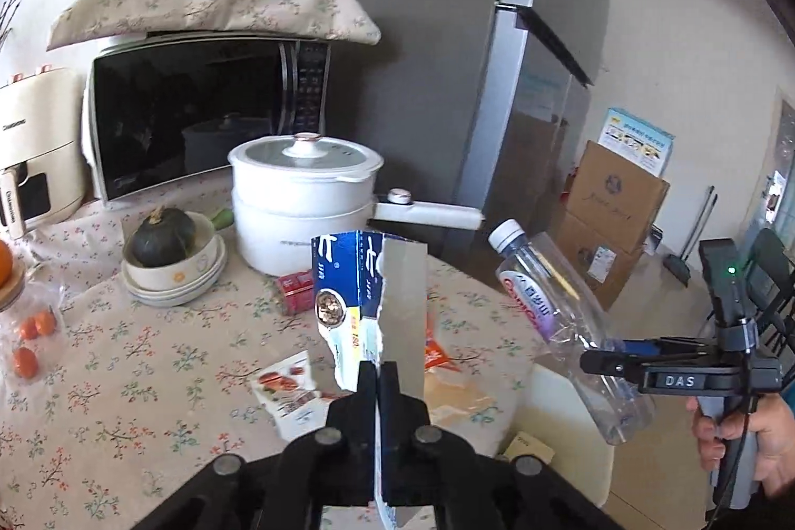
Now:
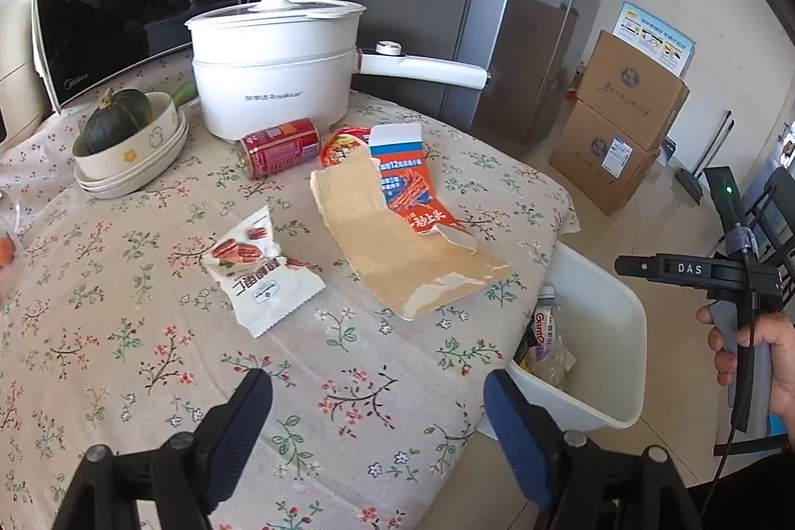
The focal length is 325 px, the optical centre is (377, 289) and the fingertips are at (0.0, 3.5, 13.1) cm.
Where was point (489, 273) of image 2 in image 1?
[473, 404]
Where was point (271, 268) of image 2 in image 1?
[308, 399]
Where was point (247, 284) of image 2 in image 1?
[290, 409]
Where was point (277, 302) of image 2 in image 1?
[313, 424]
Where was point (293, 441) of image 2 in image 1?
[324, 523]
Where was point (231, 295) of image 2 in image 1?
[276, 416]
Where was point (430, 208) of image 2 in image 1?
[429, 349]
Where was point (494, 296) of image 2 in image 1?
[477, 420]
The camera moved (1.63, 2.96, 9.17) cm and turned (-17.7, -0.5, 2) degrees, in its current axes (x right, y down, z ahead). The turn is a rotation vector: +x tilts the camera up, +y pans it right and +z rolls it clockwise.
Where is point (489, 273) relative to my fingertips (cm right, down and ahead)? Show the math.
Same point in image 1: (473, 404)
Lens distortion: too large to triangulate
Estimated depth ≈ 25.6 cm
Right of the camera ≈ 9.2 cm
Down from the camera ≈ -1.4 cm
Offset = (right, down, depth) − fingertips = (9.2, -1.4, 25.6) − (0.0, 3.5, 13.1) = (9.2, -4.9, 12.5) cm
If I closed now, would that point be between the fingertips? no
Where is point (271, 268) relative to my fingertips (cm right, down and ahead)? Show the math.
Same point in image 1: (308, 399)
Lens distortion: small
With the camera's turn undone = (308, 399) rotated by (17.7, 0.5, -2) degrees = (317, 297)
Parallax in x = 317 − 271 = 46 px
Pixels from centre = 317 − 377 = -60 px
Depth = (focal length × move right − pixels from centre × move ahead) / parallax = (325 × 1.63 − (-60) × 9.17) / 46 = (529.75 − (-550.2)) / 46 = 1079.95 / 46 = 23.5 cm
Right of the camera ≈ -8.0 cm
Down from the camera ≈ -1.6 cm
Offset = (right, down, depth) − fingertips = (-8.0, -1.6, 23.5) − (0.0, 3.5, 13.1) = (-8.0, -5.1, 10.4) cm
If I closed now, would that point be between the fingertips? no
